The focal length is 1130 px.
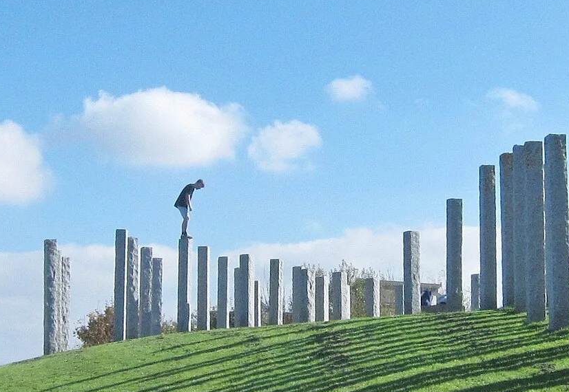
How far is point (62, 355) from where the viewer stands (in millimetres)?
29216

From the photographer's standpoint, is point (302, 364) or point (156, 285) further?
point (156, 285)

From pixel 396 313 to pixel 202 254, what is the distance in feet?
26.7

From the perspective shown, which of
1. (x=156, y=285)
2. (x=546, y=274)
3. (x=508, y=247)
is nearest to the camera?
(x=546, y=274)

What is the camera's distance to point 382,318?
90.6ft

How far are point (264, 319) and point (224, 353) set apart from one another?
576 inches

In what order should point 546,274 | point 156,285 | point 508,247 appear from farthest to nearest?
point 156,285 > point 508,247 > point 546,274

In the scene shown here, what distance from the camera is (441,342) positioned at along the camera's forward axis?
2043 centimetres

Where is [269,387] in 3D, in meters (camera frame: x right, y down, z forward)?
(-0.26, 3.22, 18.92)

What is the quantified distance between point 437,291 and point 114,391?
21.7 meters

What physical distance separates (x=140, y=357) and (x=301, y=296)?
8.45 meters

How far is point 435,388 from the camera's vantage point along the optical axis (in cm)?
1543

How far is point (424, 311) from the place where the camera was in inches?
1263

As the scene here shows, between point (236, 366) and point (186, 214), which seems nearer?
point (236, 366)

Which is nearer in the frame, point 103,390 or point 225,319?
point 103,390

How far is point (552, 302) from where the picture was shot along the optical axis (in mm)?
19438

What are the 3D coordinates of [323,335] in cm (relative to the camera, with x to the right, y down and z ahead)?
(87, 316, 2544)

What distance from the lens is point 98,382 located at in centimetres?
2353

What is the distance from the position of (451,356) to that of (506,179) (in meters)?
7.21

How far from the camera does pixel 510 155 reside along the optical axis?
79.4 feet

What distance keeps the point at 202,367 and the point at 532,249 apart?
7230 mm

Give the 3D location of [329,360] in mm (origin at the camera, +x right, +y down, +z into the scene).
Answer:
(832, 3068, 20871)

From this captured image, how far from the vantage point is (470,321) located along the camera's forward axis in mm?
22929
